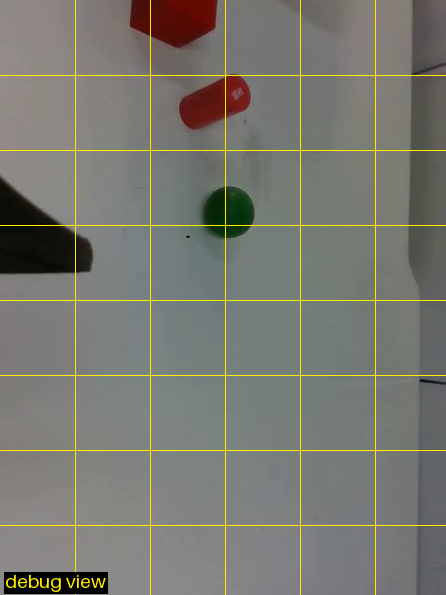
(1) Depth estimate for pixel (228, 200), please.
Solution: 47.7 centimeters.
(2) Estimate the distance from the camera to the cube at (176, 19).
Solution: 43.3 centimeters.
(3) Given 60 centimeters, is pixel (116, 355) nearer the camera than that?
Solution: Yes.
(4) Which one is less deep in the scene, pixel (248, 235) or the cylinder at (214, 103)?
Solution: The cylinder at (214, 103).
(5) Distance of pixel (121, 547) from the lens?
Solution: 44.6 centimeters.
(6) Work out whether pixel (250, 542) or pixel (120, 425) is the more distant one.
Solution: Pixel (250, 542).
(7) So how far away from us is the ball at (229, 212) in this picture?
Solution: 47.5 centimeters.
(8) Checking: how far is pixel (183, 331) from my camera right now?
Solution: 48.6 centimeters.
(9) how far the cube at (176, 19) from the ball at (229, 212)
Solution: 15.1 centimeters.
